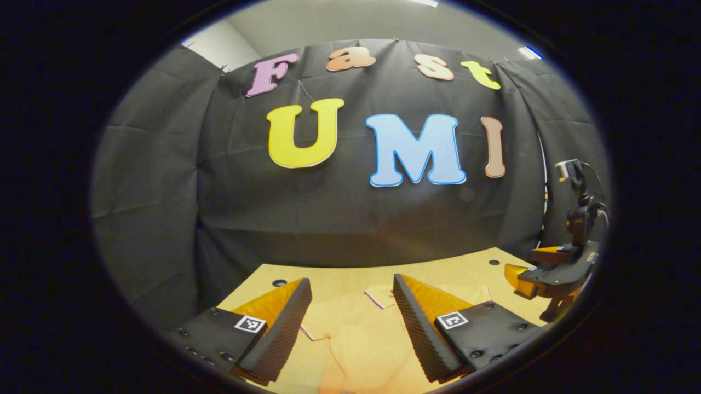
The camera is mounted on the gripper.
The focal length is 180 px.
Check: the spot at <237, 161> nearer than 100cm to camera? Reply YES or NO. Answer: YES
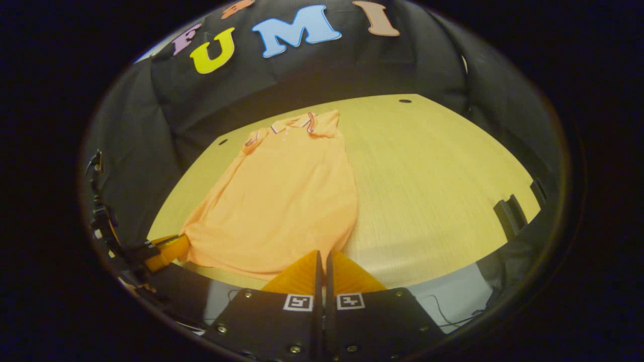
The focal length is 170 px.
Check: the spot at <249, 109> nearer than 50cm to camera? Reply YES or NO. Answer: NO
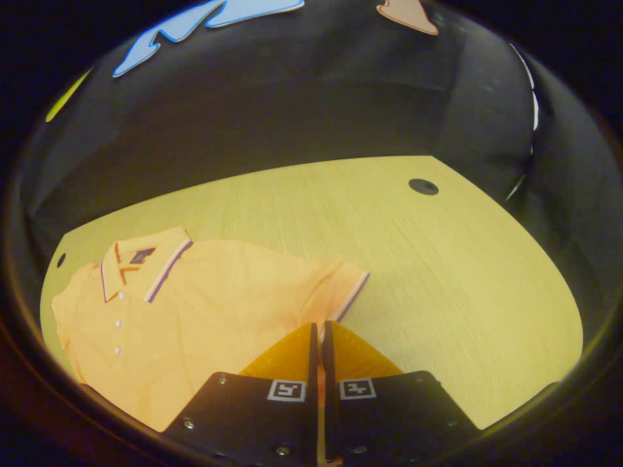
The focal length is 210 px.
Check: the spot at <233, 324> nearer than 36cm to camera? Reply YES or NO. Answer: YES
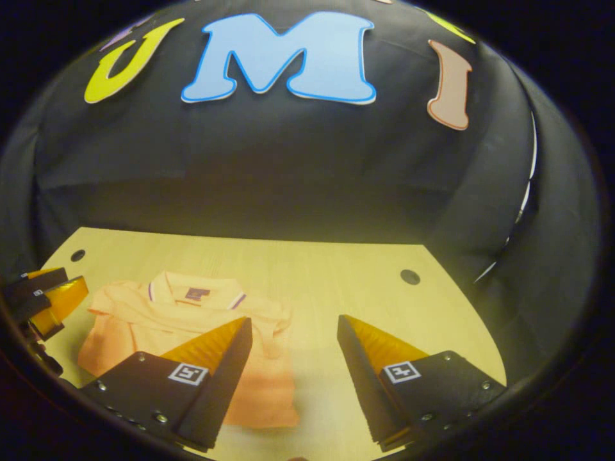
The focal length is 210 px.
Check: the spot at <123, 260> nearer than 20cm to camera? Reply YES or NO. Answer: NO
